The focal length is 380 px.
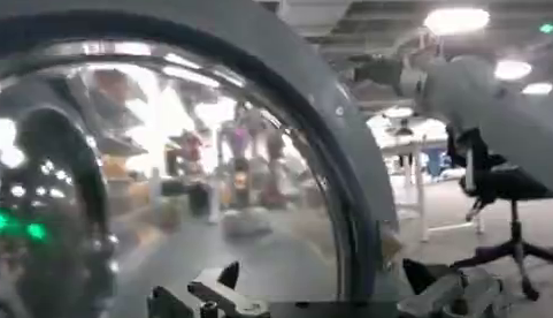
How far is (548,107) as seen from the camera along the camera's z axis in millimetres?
479

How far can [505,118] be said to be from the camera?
0.501 metres

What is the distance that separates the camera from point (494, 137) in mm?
515

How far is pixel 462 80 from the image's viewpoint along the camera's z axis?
544 millimetres

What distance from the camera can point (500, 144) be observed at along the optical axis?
1.677 feet

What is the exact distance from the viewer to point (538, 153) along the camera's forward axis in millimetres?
476

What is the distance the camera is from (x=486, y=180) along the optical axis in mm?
1553

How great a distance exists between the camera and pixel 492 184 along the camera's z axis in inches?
61.16

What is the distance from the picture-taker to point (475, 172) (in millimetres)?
1564
